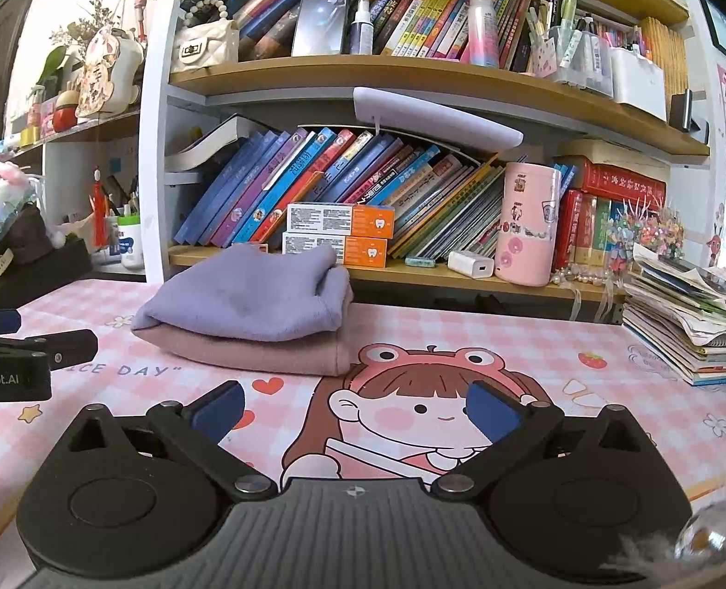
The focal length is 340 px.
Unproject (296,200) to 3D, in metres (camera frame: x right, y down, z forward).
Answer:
(-0.098, -0.139, 0.491)

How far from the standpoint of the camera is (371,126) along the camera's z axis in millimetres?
481

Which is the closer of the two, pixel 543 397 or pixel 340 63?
pixel 543 397

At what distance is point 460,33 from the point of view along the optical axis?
401 millimetres

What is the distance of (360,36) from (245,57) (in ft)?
0.610

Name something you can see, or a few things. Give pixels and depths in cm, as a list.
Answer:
- pink cylinder tin (527, 225): 40.8 cm

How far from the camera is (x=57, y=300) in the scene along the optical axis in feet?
1.245

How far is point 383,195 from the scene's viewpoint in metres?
0.491

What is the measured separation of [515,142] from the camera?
36.9 centimetres

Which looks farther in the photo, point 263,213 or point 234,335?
point 263,213

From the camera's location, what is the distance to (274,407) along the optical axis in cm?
23.4

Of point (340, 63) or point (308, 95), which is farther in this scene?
point (308, 95)

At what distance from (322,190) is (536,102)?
36.2 centimetres

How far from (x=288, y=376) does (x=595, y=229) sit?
581 mm

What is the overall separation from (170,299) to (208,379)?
76mm

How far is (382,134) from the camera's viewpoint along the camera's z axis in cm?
47.1

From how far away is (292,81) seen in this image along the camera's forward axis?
448 millimetres

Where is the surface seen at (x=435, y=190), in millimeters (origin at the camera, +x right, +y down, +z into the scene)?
(106, -153, 486)
